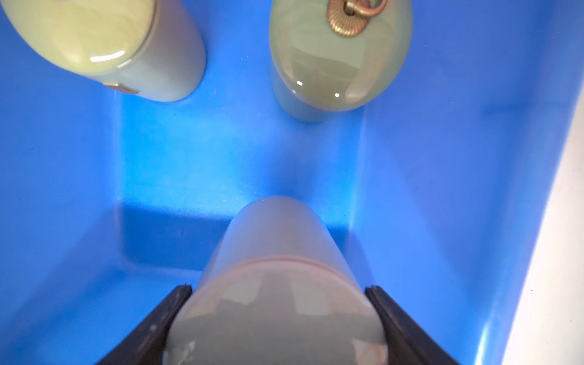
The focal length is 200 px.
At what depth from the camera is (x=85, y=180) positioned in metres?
0.18

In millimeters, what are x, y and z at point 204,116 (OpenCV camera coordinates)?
(-76, -59, 200)

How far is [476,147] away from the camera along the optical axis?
102mm

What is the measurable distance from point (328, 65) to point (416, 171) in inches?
3.45

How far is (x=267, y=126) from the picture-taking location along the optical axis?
0.665 ft

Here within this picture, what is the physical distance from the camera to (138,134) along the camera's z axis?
0.20 m

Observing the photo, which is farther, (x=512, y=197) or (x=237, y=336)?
(x=512, y=197)

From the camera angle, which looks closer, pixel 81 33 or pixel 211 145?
pixel 81 33

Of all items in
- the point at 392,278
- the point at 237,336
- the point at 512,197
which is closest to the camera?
the point at 237,336

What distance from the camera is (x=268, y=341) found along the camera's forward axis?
0.07m

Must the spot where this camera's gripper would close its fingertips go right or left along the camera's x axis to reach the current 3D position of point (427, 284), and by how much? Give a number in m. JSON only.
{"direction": "right", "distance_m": 0.089}

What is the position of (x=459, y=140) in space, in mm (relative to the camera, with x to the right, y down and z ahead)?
(96, -21, 111)

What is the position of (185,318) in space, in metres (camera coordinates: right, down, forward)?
(-0.031, 0.041, 0.066)

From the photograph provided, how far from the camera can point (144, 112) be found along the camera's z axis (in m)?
0.20

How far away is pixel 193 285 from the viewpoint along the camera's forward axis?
21.8 centimetres

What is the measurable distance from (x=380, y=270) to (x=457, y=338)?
63 millimetres

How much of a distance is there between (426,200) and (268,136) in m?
0.14

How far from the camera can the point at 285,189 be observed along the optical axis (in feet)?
0.70

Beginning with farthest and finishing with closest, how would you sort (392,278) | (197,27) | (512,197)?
(197,27) > (392,278) > (512,197)

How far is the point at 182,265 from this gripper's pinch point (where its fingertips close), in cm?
17.2

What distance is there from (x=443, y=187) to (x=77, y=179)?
27.8 cm

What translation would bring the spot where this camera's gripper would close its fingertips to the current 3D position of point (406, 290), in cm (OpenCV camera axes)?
(8.6, 2.0, 4.7)

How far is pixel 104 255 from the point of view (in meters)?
0.20

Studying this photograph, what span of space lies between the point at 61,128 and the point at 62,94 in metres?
0.02

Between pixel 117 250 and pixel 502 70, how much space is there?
0.32 m

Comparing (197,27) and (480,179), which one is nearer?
(480,179)

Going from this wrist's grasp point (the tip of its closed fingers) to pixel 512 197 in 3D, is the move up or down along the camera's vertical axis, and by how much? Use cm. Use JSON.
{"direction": "up", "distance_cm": 4.4}
